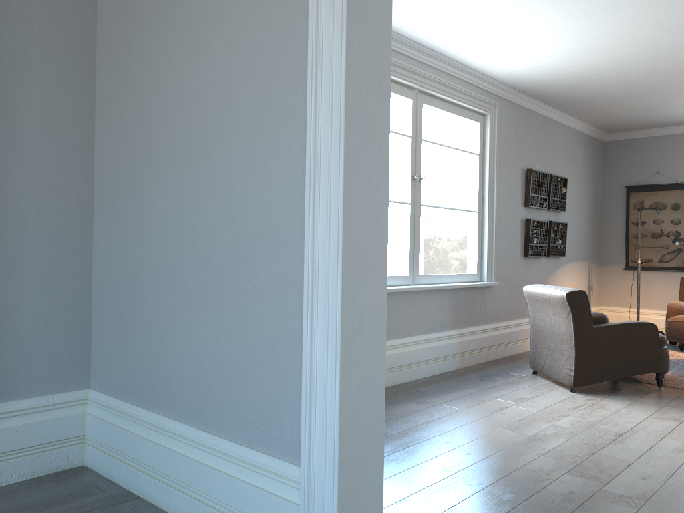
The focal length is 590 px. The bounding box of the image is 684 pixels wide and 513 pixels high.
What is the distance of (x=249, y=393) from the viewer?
2.09 m

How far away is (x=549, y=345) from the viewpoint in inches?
193

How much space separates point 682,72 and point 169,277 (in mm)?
5132

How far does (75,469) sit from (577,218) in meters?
6.58

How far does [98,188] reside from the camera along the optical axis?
2876 millimetres

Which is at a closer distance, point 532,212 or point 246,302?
point 246,302

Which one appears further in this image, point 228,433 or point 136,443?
point 136,443

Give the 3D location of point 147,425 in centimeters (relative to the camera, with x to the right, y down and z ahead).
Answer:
(-82, 73, 250)

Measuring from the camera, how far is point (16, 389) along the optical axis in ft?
8.72

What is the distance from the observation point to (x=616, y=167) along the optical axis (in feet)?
26.7

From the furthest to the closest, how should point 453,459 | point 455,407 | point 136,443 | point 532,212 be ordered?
point 532,212 → point 455,407 → point 453,459 → point 136,443

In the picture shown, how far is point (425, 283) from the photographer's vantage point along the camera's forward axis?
515 centimetres

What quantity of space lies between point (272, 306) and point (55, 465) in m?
1.54

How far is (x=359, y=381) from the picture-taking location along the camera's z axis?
1.85m

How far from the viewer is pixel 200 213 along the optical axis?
230 centimetres

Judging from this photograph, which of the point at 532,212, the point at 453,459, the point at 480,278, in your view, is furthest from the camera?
the point at 532,212

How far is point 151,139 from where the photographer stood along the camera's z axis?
255 centimetres

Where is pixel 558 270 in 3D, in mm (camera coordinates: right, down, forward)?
(2605, 219, 7141)

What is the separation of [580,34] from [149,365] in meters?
3.94

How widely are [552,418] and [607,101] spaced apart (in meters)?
4.11

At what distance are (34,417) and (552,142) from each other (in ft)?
20.0

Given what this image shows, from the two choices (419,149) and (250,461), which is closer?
(250,461)

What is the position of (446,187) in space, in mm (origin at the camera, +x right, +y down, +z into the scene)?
(4600, -2873, 26067)
